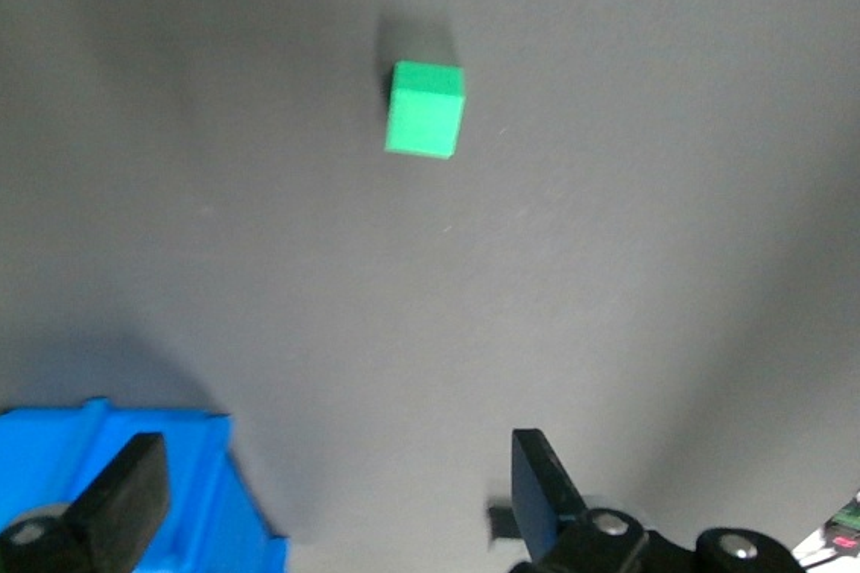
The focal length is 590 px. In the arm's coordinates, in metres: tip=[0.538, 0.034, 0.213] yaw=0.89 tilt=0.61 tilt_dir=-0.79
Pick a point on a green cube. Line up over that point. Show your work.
Green cube: at (426, 108)
Where the gripper would land: (386, 103)
Gap right in the image: about 0.023 m
Gap up in the image: about 0.013 m
Image right, in the arm's axes = (cos(yaw), sin(yaw)) = (cos(0.89), sin(0.89)) = (0.629, 0.777)
Image up, in the arm's axes = (-sin(yaw), cos(yaw)) = (-0.777, 0.629)
Move = gap right * image right + gap up * image up = 0.023 * (0.629, 0.777) + 0.013 * (-0.777, 0.629) = (0.004, 0.026) m
Target = tip + move = (0.538, 0.034) + (0.004, 0.026) = (0.542, 0.060) m
Length of the move = sqrt(0.004^2 + 0.026^2) = 0.026 m
Lined up to begin with (within 0.02 m)? 0.026 >= 0.02, so no
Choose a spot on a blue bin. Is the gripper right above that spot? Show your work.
Blue bin: at (192, 531)
Where the gripper would land: (386, 103)
Gap right in the image: about -0.152 m
Gap up in the image: about -0.320 m
Image right, in the arm's axes = (cos(yaw), sin(yaw)) = (cos(0.89), sin(0.89)) = (0.629, 0.777)
Image up, in the arm's axes = (-sin(yaw), cos(yaw)) = (-0.777, 0.629)
Move = gap right * image right + gap up * image up = -0.152 * (0.629, 0.777) + (-0.320) * (-0.777, 0.629) = (0.153, -0.319) m
Target = tip + move = (0.538, 0.034) + (0.153, -0.319) = (0.691, -0.285) m
Length of the move = sqrt(0.153^2 + (-0.319)^2) = 0.354 m
Lined up (within 0.02 m)? 0.354 >= 0.02, so no
